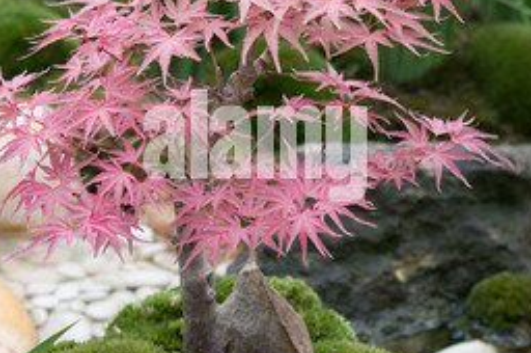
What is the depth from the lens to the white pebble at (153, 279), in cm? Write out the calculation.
Edges: (123, 281), (176, 281)
Physical size across the line of sight ≈ 14.4 cm
Apparent size = 176 − 123 = 53 px
Focal length ≈ 1150 px
Depth = focal length × physical size ÷ apparent size = 1150 × 14.4 ÷ 53 = 312.5 cm
